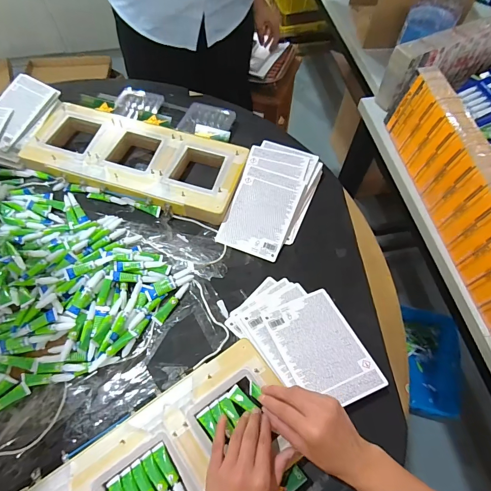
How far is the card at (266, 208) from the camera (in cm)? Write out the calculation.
Edges: (289, 147), (246, 253)
Physical size ≈ 21.3 cm
Size in the image = √((289 − 246)² + (253 − 147)²) = 114 px
Focal length ≈ 330 px
Depth = focal length × physical size ÷ size in the image = 330 × 21.3 ÷ 114 = 61.7 cm
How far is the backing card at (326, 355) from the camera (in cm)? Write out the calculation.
Edges: (289, 302), (355, 402)
Physical size ≈ 17.8 cm
Size in the image = √((355 − 289)² + (402 − 302)²) = 120 px
Depth = focal length × physical size ÷ size in the image = 330 × 17.8 ÷ 120 = 49.0 cm
